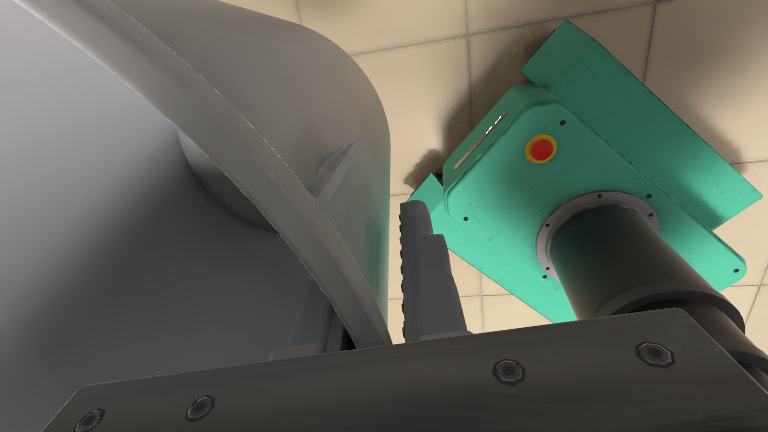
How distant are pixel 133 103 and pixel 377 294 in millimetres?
288

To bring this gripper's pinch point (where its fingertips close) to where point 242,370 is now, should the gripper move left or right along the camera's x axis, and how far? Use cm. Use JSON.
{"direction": "left", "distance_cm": 2.7}

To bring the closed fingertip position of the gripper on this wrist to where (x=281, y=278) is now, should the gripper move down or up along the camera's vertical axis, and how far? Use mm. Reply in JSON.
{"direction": "down", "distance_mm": 54}

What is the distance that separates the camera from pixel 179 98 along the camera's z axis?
2.44 inches

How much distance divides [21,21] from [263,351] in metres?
0.235

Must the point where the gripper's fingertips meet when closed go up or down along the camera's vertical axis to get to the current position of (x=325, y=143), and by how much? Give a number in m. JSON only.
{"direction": "up", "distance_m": 0.029}

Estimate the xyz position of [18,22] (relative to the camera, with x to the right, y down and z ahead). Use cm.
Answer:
(-17.3, -9.2, 17.5)

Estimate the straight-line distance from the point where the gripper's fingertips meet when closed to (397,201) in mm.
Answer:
777

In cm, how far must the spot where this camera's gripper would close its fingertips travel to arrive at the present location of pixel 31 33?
20.6

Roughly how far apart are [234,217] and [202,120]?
350 mm

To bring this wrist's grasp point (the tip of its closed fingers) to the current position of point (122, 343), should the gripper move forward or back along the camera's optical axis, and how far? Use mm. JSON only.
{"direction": "forward", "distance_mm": 111}

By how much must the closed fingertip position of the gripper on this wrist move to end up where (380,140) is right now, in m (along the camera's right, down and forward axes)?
(-0.003, -0.052, 0.080)

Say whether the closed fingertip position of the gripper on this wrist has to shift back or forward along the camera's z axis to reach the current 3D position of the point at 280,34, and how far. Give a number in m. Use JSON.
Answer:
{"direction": "forward", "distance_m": 0.024}

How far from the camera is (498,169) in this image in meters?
0.608

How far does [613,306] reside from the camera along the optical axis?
17.23 inches

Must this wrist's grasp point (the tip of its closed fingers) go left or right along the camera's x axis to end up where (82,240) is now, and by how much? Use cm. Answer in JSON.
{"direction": "left", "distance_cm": 22.3}

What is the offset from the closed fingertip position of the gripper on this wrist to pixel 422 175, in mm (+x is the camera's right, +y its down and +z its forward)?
(92, -102, 733)

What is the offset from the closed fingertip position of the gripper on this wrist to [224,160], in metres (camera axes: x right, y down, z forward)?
(-0.029, -0.014, -0.088)

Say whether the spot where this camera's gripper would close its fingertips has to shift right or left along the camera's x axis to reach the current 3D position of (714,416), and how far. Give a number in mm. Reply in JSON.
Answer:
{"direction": "right", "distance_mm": 39}

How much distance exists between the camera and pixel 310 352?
8.0 cm
